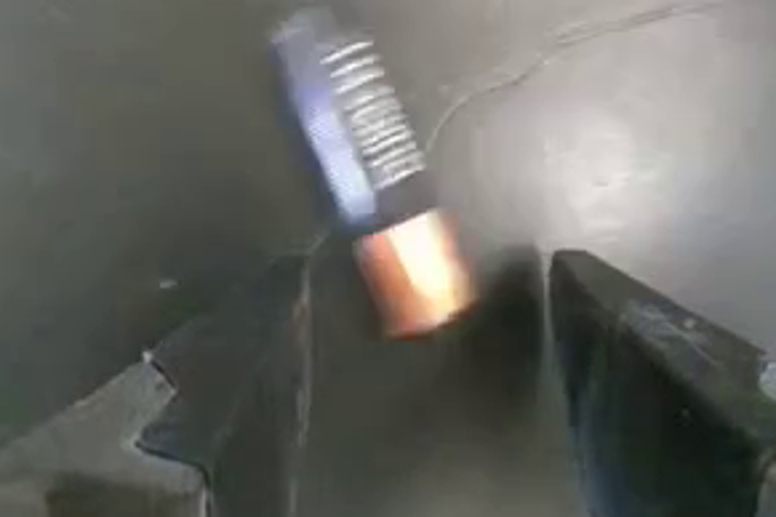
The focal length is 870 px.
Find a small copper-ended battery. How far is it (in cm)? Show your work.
Location: (345, 99)
Edge pixels: (309, 12), (439, 327)
Apparent span = sqrt((439 - 309)^2 + (327 - 12)^2) = 341 px
Actual span: about 4.4 cm
Distance from the camera = focal length * actual span / apparent span = 870 * 4.4 / 341 = 11.2 cm
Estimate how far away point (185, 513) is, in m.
0.059
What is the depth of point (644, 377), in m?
0.080
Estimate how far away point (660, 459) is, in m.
0.077
